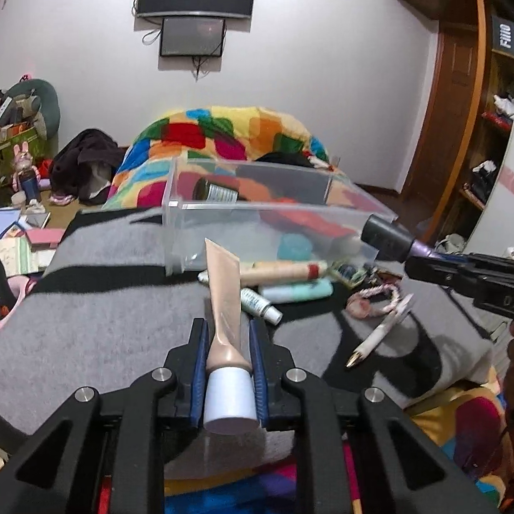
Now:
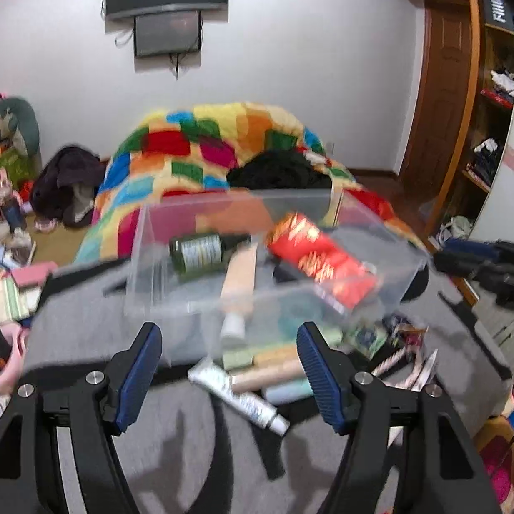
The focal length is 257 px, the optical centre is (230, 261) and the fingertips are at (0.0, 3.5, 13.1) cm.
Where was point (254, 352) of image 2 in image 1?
[255, 261]
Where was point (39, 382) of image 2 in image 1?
[62, 278]
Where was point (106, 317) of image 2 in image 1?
[130, 238]
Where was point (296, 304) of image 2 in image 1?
[293, 237]
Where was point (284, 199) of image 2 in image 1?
[286, 171]
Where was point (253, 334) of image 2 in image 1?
[256, 253]
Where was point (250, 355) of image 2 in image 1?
[252, 262]
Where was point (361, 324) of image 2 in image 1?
[344, 261]
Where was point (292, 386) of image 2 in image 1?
[285, 289]
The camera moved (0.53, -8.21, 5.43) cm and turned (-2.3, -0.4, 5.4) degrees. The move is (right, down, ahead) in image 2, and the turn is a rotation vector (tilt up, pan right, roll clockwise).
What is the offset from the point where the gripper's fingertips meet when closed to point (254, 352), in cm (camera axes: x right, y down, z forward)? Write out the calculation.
Same point in image 1: (255, 261)
Lens distortion: small
Corrected for the turn = (255, 261) rotated by (2.3, 0.4, -5.4) degrees = (256, 248)
Disparity in y = 248 - 352 = -104 px
Pixels from centre = 248 - 261 = -13 px
Depth = (focal length * move down - pixels from centre * move ahead) / disparity = (257 * (-8.21) - (-13) * 5.43) / (-104) = (-2109.97 - (-70.59)) / (-104) = -2039.38 / (-104) = 19.6 cm
Right of the camera ~ 1.9 cm
Down from the camera ~ 7.2 cm
Offset = (right, down, depth) - fingertips = (1.9, 7.2, 19.6) - (0.0, 3.5, 13.1) = (1.9, 3.7, 6.5) cm
Would the fingertips close on that exact spot? no
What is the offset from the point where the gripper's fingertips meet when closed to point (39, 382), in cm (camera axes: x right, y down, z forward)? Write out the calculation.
Same point in image 1: (62, 278)
Lens distortion: too large to triangulate
Depth ~ 16.1 cm
Right of the camera ~ -17.0 cm
Down from the camera ~ 10.7 cm
Offset = (right, down, depth) - fingertips = (-17.0, 10.7, 16.1) - (0.0, 3.5, 13.1) = (-17.0, 7.2, 3.0) cm
Would the fingertips close on that exact spot? no
